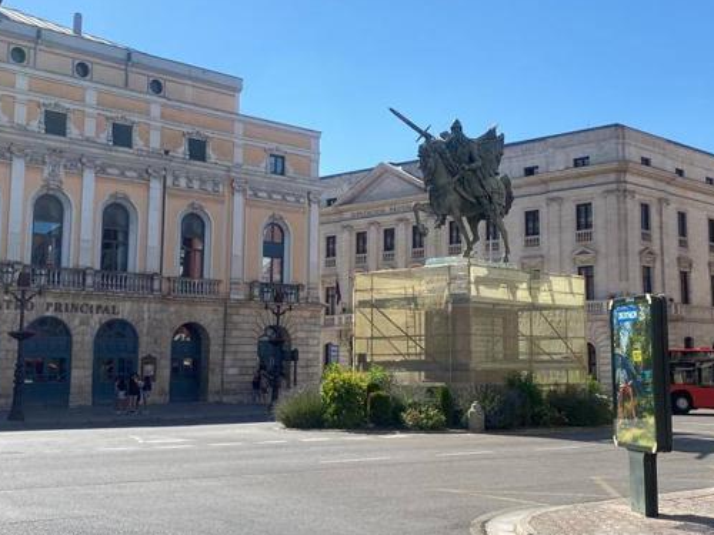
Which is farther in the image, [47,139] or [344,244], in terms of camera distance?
[344,244]

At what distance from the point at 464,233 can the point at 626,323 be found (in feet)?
51.8

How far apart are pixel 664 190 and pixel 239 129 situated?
2903 centimetres

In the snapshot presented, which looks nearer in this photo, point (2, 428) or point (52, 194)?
point (2, 428)

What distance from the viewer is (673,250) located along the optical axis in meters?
56.9

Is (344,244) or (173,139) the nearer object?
(173,139)

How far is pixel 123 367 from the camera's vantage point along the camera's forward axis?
37.7 meters

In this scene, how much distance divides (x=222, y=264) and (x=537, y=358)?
1934 cm

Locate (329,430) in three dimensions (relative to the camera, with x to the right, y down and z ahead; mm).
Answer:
(-739, 4314, 23419)

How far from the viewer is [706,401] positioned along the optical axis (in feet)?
129

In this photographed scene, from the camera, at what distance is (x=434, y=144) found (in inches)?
1027

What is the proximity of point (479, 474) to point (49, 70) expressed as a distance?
97.4ft

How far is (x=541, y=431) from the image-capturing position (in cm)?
2282

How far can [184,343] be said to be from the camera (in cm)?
4020

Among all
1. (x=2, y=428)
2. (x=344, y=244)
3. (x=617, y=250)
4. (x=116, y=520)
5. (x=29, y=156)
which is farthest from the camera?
(x=344, y=244)

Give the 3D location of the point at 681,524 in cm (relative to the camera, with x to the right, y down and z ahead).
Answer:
(329, 261, 906)

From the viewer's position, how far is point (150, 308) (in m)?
38.3

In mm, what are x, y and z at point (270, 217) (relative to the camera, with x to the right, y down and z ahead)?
(-4260, -2464, 43497)

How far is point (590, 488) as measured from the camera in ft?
40.6

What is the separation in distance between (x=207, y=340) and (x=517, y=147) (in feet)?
94.8

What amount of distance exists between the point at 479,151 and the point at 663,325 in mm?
17329

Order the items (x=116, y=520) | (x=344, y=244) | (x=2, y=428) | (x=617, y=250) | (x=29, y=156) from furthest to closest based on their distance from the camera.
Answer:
1. (x=344, y=244)
2. (x=617, y=250)
3. (x=29, y=156)
4. (x=2, y=428)
5. (x=116, y=520)

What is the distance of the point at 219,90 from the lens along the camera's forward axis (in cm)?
4266
